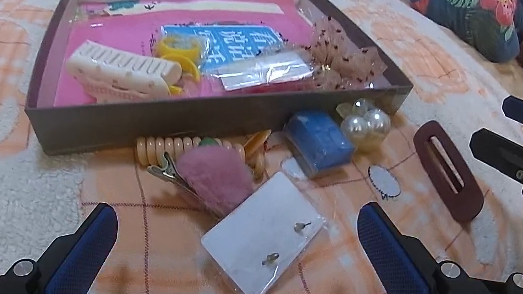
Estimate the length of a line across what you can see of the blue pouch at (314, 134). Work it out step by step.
Real size ≈ 4.2 cm
Opposite edges: (303, 111), (332, 168)
Size in pixels = √((332 - 303)² + (168 - 111)²) = 64 px
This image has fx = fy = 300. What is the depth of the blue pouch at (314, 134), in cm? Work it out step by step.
Depth = focal length · real size / size in pixels = 300 · 4.2 / 64 = 19.7 cm
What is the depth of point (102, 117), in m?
0.151
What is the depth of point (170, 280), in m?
0.123
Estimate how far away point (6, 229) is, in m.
0.115
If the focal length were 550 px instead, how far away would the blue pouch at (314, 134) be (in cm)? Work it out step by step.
Depth = focal length · real size / size in pixels = 550 · 4.2 / 64 = 36.1 cm
